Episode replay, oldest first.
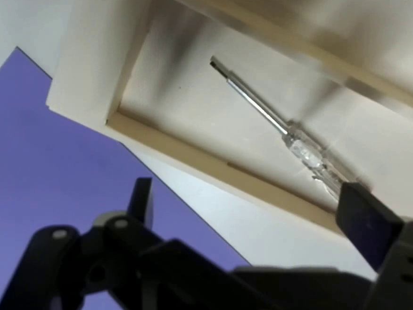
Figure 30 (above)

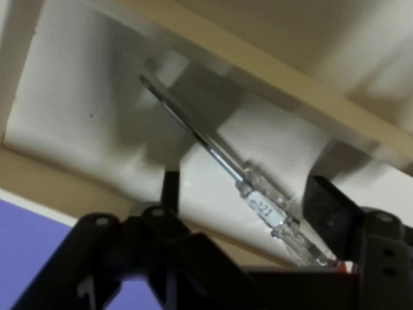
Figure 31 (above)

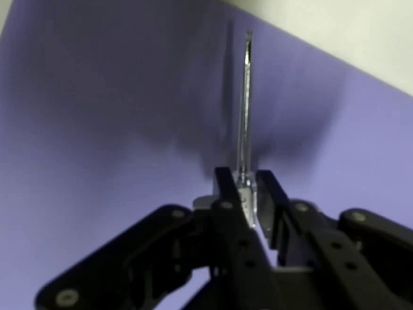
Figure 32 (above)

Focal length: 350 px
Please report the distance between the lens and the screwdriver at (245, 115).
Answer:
18 centimeters
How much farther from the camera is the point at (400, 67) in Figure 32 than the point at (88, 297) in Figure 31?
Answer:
10 centimeters
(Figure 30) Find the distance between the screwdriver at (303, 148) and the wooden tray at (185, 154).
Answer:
7 centimeters
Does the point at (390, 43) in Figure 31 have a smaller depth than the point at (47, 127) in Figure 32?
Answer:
Yes
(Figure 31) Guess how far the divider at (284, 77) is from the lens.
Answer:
13 centimeters
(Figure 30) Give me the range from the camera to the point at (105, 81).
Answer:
19 centimeters
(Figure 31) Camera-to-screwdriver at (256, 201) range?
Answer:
16 centimeters
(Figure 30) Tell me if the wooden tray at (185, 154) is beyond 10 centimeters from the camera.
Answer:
Yes
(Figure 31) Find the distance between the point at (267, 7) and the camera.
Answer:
13 centimeters
